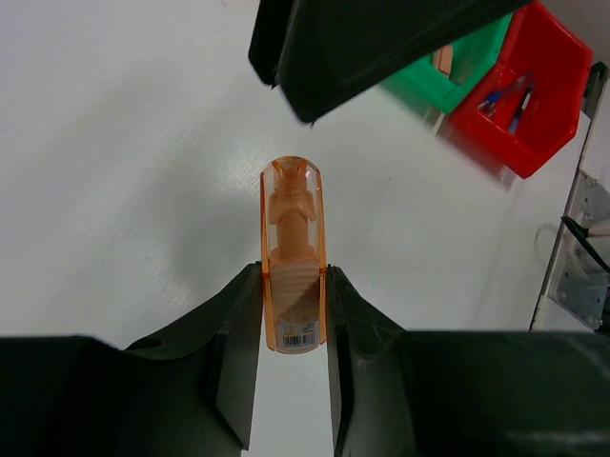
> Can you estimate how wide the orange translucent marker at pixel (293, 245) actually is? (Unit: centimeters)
2.3 cm wide.
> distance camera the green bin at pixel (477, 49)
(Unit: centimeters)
Around 41.9 cm.
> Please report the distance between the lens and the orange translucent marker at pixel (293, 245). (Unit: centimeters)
It's 13.3 cm away.
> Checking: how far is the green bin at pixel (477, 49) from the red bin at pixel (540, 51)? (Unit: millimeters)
Best guess: 120 mm.
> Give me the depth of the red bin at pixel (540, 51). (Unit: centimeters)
Around 47.2 cm.
